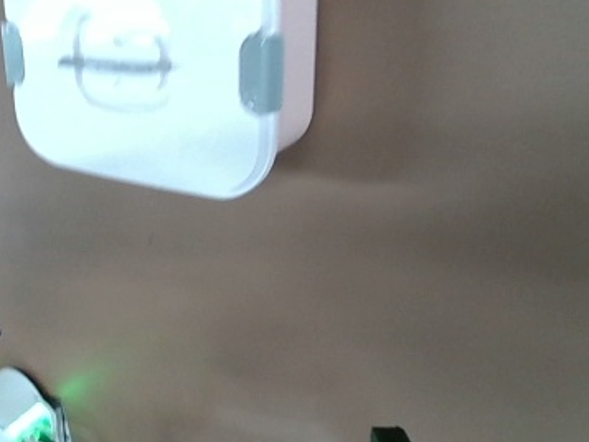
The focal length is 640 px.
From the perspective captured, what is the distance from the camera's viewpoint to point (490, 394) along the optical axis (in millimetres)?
703

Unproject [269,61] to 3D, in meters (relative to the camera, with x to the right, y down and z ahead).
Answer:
(-0.021, -0.132, 0.528)

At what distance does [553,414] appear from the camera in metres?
0.68

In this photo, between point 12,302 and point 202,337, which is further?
point 12,302

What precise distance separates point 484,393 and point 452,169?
0.806 ft

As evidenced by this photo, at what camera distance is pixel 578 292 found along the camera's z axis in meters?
0.63

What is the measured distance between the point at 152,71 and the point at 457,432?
0.51 m

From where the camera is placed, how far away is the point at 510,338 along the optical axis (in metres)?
0.67

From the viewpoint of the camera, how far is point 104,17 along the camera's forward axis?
0.59m

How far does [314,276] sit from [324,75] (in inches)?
9.20

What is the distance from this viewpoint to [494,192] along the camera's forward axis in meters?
0.64

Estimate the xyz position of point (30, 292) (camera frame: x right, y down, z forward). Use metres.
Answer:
(-0.443, 0.121, 1.034)

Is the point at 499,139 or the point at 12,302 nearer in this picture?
the point at 499,139

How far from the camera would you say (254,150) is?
56.1 cm

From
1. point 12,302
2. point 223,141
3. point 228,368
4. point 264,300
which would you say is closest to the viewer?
point 223,141

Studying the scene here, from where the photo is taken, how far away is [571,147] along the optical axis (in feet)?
1.94

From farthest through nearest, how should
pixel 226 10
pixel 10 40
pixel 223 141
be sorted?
1. pixel 10 40
2. pixel 223 141
3. pixel 226 10

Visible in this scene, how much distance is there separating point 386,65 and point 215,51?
0.609 feet

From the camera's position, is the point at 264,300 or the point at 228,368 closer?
the point at 264,300

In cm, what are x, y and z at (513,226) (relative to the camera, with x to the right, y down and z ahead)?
(20.8, 0.5, 63.7)

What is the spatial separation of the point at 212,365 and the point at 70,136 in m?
0.39

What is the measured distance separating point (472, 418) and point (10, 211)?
74.4 centimetres

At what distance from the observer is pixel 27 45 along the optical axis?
0.65 meters
